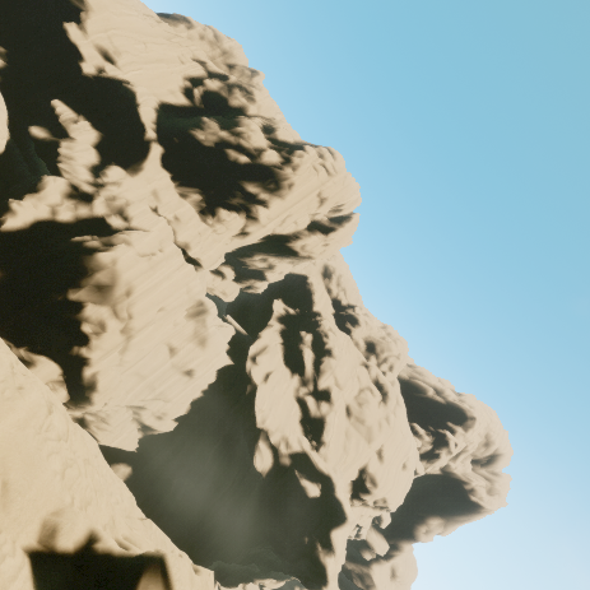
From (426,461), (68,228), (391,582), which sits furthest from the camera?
(391,582)

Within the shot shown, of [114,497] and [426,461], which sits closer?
[114,497]

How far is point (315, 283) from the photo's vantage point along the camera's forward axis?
6134 cm

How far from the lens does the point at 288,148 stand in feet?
128

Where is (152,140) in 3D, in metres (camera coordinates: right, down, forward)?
(-12.70, -13.71, 34.08)

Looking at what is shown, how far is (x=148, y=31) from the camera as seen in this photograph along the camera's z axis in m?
39.7

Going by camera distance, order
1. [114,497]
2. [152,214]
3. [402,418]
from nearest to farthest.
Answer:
[114,497] < [152,214] < [402,418]

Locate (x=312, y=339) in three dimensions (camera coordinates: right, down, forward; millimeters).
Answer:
(1982, 5400, 52502)

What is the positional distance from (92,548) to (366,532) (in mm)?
74120

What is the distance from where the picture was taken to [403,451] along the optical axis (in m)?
52.3

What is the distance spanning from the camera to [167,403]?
36096 mm

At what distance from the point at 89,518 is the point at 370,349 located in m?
55.7

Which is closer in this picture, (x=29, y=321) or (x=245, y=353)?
(x=29, y=321)

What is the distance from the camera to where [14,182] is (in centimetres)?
2914

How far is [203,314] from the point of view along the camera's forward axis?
3506 centimetres

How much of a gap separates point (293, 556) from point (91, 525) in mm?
34911

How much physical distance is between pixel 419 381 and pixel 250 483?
40531mm

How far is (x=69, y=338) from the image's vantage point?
96.2 ft

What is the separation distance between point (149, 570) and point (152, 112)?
36630 millimetres

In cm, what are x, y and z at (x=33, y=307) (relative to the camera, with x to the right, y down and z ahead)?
(-1945, 90, 2871)

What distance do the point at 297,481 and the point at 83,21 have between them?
4649 centimetres

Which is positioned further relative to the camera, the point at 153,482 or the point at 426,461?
the point at 426,461

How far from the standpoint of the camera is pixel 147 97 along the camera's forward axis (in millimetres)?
34631
